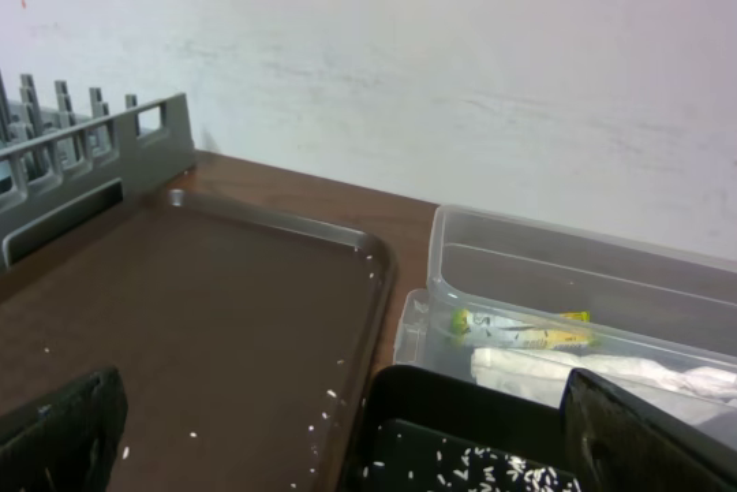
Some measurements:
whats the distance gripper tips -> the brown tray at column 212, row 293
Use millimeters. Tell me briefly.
My estimate: 308 mm.
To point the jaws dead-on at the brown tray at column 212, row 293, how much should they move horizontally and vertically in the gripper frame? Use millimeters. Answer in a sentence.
Move 110 mm left and 126 mm down.
